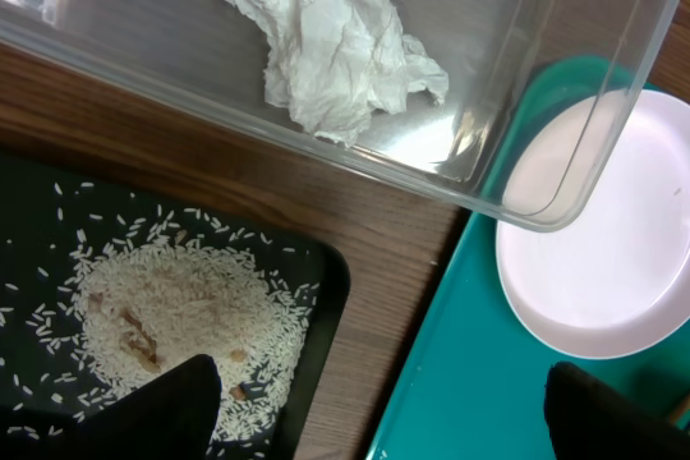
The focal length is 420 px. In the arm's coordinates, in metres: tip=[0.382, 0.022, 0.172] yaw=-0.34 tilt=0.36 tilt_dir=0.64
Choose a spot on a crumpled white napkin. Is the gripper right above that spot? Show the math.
Crumpled white napkin: at (346, 64)
Going straight down, the gripper lands at: (326, 240)
Offset right in the picture ≈ 0.008 m
Offset up in the picture ≈ 0.097 m
Picture right, in the arm's axes = (cos(yaw), sin(yaw)) = (cos(-0.34), sin(-0.34)) = (0.943, -0.333)
Picture up, in the arm's axes = (-sin(yaw), cos(yaw)) = (0.333, 0.943)
Move = offset right × picture right + offset up × picture up = 0.008 × (0.943, -0.333) + 0.097 × (0.333, 0.943) = (0.040, 0.089) m
Target = tip + move = (0.382, 0.022) + (0.040, 0.089) = (0.422, 0.111) m
Length of the move = √(0.040² + 0.089²) = 0.098 m
Lined up (within 0.02 m)? 0.098 ≥ 0.02, so no
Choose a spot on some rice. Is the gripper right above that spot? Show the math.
Rice: at (193, 313)
Going straight down, the gripper lands at: (326, 240)
Offset right in the picture ≈ -0.081 m
Offset up in the picture ≈ -0.044 m
Picture right, in the arm's axes = (cos(yaw), sin(yaw)) = (cos(-0.34), sin(-0.34)) = (0.943, -0.333)
Picture up, in the arm's axes = (-sin(yaw), cos(yaw)) = (0.333, 0.943)
Move = offset right × picture right + offset up × picture up = -0.081 × (0.943, -0.333) + (-0.044) × (0.333, 0.943) = (-0.091, -0.015) m
Target = tip + move = (0.382, 0.022) + (-0.091, -0.015) = (0.291, 0.007) m
Length of the move = √((-0.091)² + (-0.015)²) = 0.092 m
Lined up (within 0.02 m)? 0.092 ≥ 0.02, so no
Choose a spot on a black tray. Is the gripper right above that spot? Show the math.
Black tray: at (0, 257)
Going straight down, the gripper lands at: (326, 240)
Offset right in the picture ≈ -0.180 m
Offset up in the picture ≈ -0.005 m
Picture right, in the arm's axes = (cos(yaw), sin(yaw)) = (cos(-0.34), sin(-0.34)) = (0.943, -0.333)
Picture up, in the arm's axes = (-sin(yaw), cos(yaw)) = (0.333, 0.943)
Move = offset right × picture right + offset up × picture up = -0.180 × (0.943, -0.333) + (-0.005) × (0.333, 0.943) = (-0.171, 0.055) m
Target = tip + move = (0.382, 0.022) + (-0.171, 0.055) = (0.211, 0.077) m
Length of the move = √((-0.171)² + 0.055²) = 0.180 m
Lined up (within 0.02 m)? 0.180 ≥ 0.02, so no
